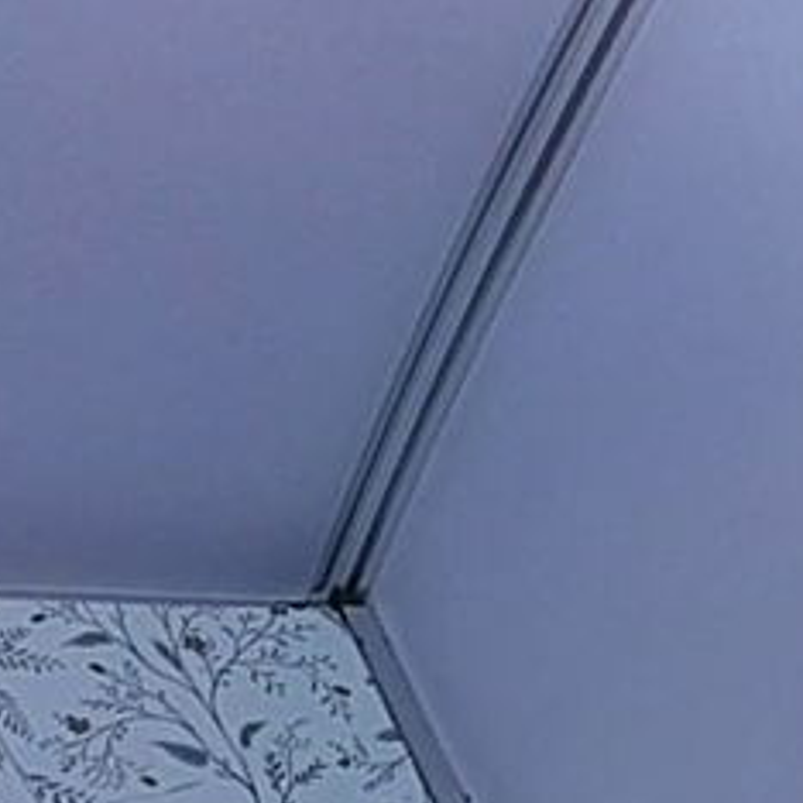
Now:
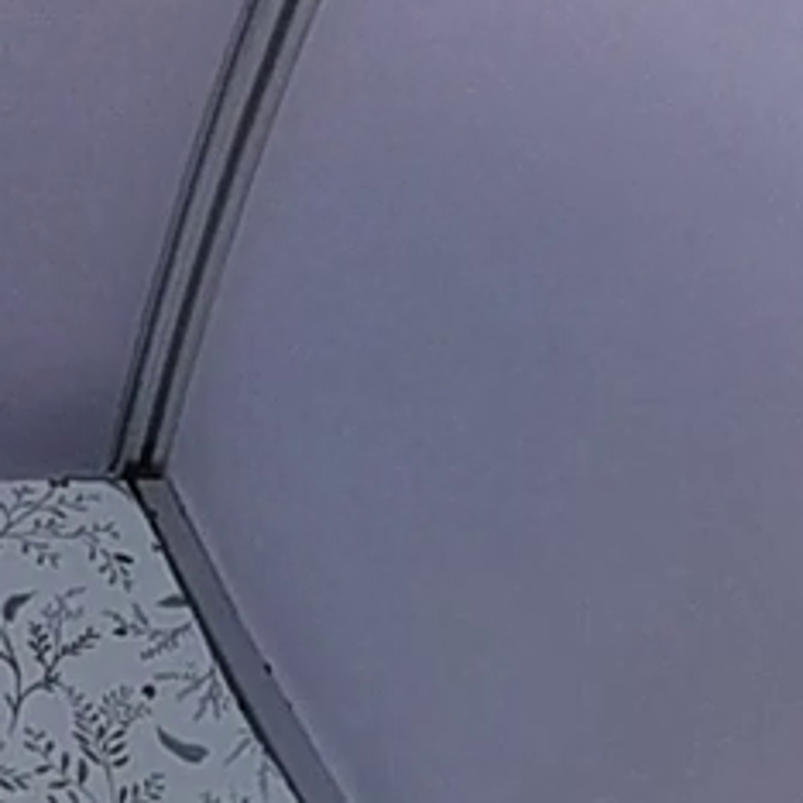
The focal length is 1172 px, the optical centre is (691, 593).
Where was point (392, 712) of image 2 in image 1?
out of view
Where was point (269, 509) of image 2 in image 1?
[480, 660]
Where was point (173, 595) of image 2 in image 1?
[387, 729]
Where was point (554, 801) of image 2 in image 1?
out of view
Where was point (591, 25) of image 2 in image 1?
out of view
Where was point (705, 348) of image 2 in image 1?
out of view
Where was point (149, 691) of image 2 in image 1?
out of view
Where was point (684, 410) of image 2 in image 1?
out of view
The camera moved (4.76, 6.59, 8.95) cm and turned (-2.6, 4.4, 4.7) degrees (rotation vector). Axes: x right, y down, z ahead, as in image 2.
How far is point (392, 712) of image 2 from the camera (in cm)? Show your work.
Match in image 1: out of view, so can't triangulate
Depth ≈ 52.1 cm
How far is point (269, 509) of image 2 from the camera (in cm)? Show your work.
Match in image 1: (480, 660)
Lens distortion: too large to triangulate
Depth ≈ 59.3 cm
